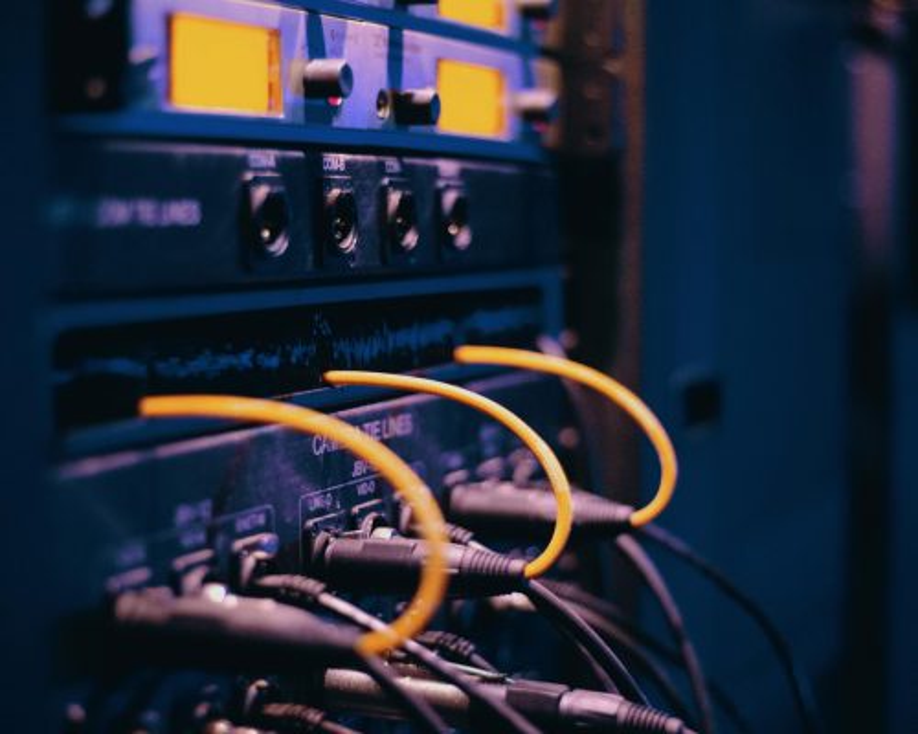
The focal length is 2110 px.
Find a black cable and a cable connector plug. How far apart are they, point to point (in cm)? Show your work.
Black cable: at (584, 639), depth ≈ 86.1 cm
Cable connector plug: at (228, 632), depth ≈ 73.2 cm
Gap across the image ≈ 13.3 cm
Depth gap = 86.1 − 73.2 = 12.9 cm
Total distance = √(gap across the image² + depth gap²) = √(13.3² + 12.9²) = 18.5 cm
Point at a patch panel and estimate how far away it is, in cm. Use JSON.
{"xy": [285, 219], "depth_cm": 82.8}
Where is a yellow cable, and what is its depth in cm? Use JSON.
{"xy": [368, 454], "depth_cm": 74.4}
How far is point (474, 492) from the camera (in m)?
0.95
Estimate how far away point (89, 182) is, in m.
0.72
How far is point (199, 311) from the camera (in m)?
0.79
